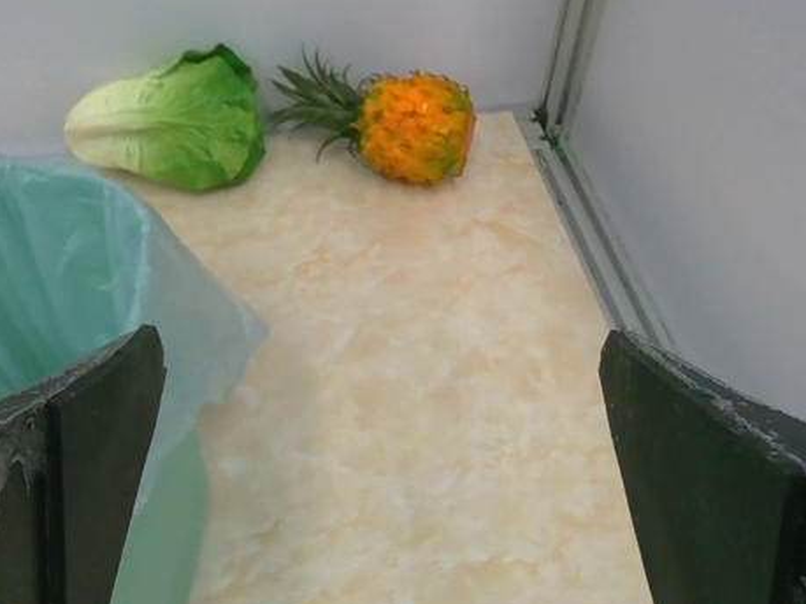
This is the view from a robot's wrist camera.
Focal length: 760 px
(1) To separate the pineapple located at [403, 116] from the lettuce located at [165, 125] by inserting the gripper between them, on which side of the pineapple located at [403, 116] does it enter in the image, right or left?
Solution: left
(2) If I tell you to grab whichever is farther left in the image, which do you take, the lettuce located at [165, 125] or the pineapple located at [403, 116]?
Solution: the lettuce
